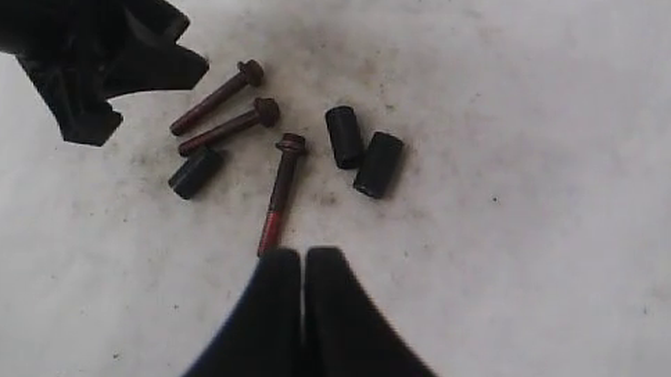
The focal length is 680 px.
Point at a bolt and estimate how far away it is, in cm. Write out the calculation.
Pixel: (250, 75)
Edge pixels: (182, 134), (259, 65)
Size in the image = √((259 - 182)² + (134 - 65)²) = 103 px
Physical size ≈ 7.2 cm
Distance from the camera = focal length × physical size / size in the image = 680 × 7.2 / 103 = 47.5 cm
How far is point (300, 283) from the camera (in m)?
0.101
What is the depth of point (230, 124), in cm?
43.2
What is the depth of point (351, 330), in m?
0.088
